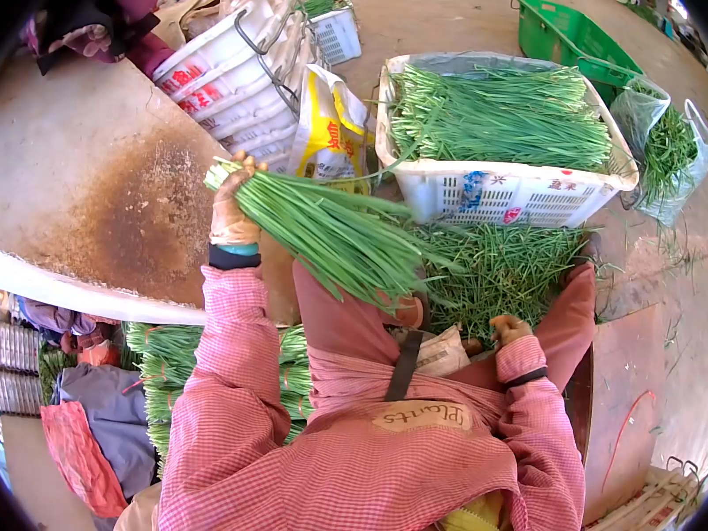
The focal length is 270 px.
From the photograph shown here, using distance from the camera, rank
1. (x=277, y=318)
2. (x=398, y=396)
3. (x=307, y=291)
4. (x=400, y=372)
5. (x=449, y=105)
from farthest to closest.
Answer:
(x=277, y=318)
(x=449, y=105)
(x=307, y=291)
(x=400, y=372)
(x=398, y=396)

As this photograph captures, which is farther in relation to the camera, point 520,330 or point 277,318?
point 277,318

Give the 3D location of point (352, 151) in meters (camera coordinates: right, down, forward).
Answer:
(-0.005, -0.412, 0.920)

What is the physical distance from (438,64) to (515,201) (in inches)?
18.88

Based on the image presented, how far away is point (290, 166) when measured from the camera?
670mm

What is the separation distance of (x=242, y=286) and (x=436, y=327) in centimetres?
61.6

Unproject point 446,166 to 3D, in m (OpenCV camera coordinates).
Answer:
(0.182, -0.197, 0.491)

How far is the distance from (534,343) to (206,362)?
0.48m

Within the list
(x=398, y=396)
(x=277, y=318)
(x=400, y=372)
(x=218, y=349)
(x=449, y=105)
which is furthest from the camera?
(x=277, y=318)

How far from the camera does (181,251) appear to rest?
40.5 centimetres

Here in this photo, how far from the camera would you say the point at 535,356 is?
342 millimetres

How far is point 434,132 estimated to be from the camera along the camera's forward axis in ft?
1.75

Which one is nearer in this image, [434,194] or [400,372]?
[400,372]

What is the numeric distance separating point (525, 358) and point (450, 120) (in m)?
0.52

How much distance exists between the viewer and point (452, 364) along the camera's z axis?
478 millimetres

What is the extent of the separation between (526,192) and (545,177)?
0.10 meters

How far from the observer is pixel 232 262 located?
0.32 m

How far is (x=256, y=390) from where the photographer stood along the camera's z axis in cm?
29.7

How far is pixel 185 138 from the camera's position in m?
0.42

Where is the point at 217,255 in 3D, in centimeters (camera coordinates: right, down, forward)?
(-16.8, -1.3, 30.4)

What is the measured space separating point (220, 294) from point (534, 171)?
1.941 feet

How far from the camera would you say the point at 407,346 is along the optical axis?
0.50 meters

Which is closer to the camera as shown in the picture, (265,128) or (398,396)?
(398,396)
